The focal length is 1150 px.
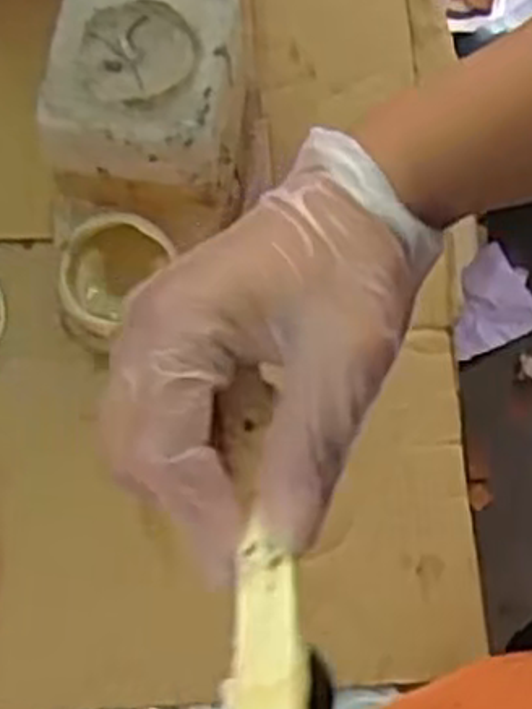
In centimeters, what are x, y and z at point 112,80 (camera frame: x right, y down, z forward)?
(-8.6, -15.6, 66.8)

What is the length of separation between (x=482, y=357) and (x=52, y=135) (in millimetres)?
942

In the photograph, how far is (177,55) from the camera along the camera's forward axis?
0.673 m

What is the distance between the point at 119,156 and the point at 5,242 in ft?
0.417

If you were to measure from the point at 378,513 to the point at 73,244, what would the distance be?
9.65 inches

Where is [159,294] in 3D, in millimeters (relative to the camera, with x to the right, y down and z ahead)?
(-30, -17, 331)

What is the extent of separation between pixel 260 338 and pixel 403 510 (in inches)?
14.82

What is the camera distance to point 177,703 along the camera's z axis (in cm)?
66.4

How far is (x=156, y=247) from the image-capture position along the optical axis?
27.57 inches

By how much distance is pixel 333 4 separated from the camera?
0.803 meters

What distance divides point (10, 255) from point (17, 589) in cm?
21.4

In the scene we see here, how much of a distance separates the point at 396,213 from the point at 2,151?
1.646 feet

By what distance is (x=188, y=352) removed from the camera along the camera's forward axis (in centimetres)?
32.1

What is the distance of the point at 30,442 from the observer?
0.710 meters

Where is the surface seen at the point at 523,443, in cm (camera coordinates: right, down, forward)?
(33.4, 11.6, 147.6)

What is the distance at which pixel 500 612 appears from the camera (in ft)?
4.869

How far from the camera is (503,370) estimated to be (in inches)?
59.21

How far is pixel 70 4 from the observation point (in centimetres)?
69.6
